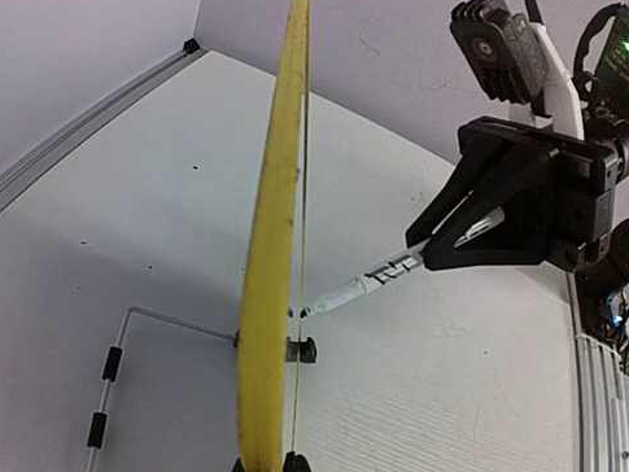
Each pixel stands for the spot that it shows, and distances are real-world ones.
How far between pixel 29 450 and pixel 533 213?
0.368m

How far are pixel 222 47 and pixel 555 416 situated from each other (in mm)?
782

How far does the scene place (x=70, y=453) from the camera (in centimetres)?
26.3

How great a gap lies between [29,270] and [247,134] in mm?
339

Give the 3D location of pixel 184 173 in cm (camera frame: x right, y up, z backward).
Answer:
(-14.9, 7.3, -49.2)

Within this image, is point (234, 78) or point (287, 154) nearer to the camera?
point (287, 154)

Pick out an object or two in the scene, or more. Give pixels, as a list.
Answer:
- wire stand (97, 431)

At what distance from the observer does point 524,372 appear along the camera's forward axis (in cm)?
47.4

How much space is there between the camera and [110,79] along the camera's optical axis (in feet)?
1.828

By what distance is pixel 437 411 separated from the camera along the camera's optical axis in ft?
1.309

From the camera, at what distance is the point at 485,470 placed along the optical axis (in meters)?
0.370

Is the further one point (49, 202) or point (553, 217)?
point (49, 202)

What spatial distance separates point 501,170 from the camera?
0.680 ft

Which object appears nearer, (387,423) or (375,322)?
(387,423)

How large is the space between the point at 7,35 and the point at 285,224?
444 millimetres

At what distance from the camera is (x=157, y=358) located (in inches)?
13.38

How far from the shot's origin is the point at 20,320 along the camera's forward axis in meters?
0.310

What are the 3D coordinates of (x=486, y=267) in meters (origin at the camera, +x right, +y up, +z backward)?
(0.236, -0.042, -0.573)
